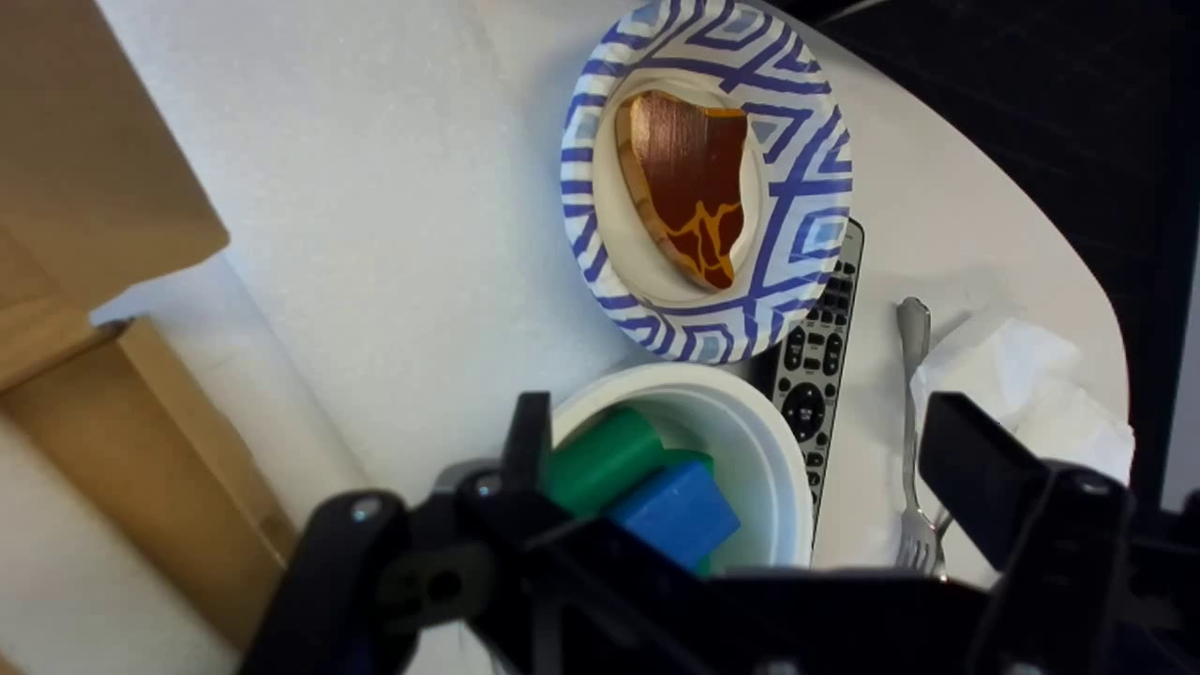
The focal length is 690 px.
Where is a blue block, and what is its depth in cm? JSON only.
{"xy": [680, 514], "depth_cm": 25.7}
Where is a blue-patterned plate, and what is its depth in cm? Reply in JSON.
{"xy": [812, 179], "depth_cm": 32.8}
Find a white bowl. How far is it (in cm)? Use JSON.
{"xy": [770, 451], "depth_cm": 29.3}
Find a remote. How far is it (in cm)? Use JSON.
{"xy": [814, 408], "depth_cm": 35.3}
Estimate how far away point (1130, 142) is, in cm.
211.9
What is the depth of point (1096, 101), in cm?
200.2
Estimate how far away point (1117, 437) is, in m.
0.525
